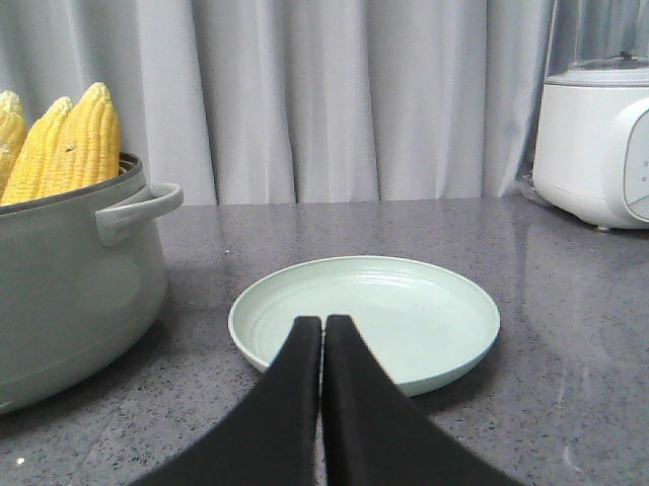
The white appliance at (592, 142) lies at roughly 56cm from the camera.
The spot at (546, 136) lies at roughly 65cm from the camera.
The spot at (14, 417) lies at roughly 32cm from the camera.
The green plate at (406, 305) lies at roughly 42cm from the camera.
